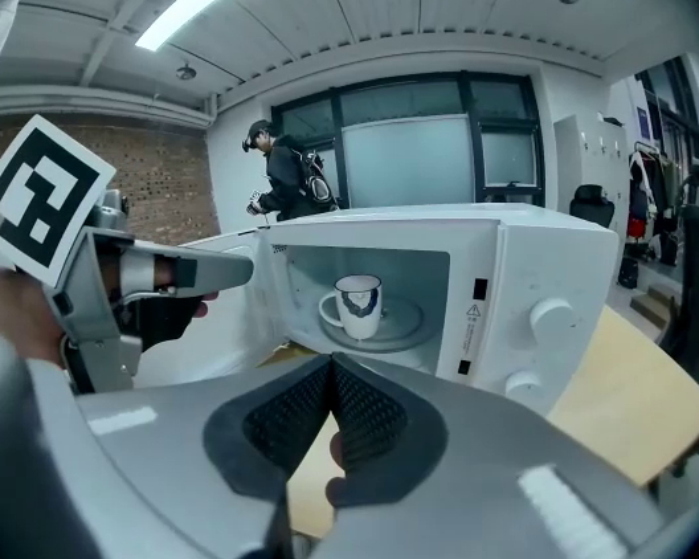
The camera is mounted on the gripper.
(1) Estimate depth: the cup seen at [358, 302]. (Unit: m) Roughly is fine.
Solution: Its depth is about 0.3 m.
(2) How much distance separates the camera from the point at [457, 237]? (Unit: m) Roughly is fine.
Solution: Estimated at 0.2 m.
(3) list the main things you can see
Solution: microwave, mug, grippers, person, black and white marker, windows, chair, hanging clothes
(4) Looking at this photo, what's the depth of the point at [358, 89]? (Unit: m) Roughly is fine.
Solution: That's 1.9 m.
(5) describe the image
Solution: A gripper is in front of an open white microwave with a mug inside, while a person in dark clothes and a cap stands behind it in a room with a brick wall and windows.
(6) how far the cup seen at [358, 302] from the point at [201, 122]
(Unit: m) Roughly is fine.
Solution: About 3.6 m apart.
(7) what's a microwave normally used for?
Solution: It's used to heat up food and drinks.
